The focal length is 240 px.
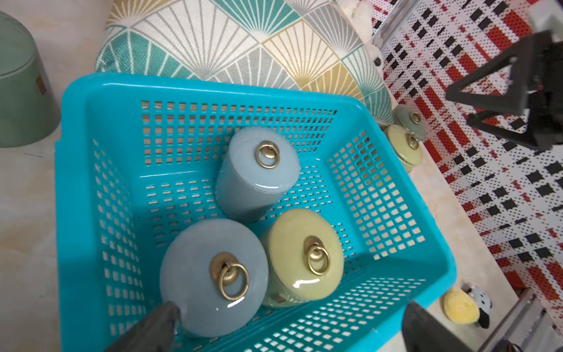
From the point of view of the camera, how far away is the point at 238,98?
259mm

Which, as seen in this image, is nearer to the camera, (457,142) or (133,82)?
(133,82)

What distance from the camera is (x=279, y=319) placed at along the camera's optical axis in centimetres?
26.2

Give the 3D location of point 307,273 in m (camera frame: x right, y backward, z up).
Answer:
(0.022, -0.201, -0.078)

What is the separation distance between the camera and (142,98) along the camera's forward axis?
0.703 ft

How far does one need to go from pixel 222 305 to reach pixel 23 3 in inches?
17.36

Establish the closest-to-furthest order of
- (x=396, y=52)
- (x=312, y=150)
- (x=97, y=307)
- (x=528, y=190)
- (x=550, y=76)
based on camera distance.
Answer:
1. (x=97, y=307)
2. (x=550, y=76)
3. (x=312, y=150)
4. (x=528, y=190)
5. (x=396, y=52)

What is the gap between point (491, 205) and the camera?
0.58m

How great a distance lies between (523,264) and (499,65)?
54.2 centimetres

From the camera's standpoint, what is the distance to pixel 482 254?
19.83 inches

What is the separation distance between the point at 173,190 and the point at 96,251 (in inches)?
5.66

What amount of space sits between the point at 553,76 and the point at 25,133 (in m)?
0.50

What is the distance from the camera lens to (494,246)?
1.901ft

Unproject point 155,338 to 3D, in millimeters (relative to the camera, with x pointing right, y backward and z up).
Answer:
(-45, -85, -55)

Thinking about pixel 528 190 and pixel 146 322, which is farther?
pixel 528 190

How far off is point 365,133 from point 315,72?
0.383 ft

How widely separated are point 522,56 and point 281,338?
0.34 metres

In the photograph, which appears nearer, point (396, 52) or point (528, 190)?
point (528, 190)

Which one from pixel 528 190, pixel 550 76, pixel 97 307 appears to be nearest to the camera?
pixel 97 307

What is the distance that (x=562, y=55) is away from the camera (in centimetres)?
21.2

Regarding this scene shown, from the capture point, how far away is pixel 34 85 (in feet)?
0.68

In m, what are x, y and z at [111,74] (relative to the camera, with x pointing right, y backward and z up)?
(-0.139, -0.198, 0.077)

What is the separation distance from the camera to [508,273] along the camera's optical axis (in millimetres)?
561
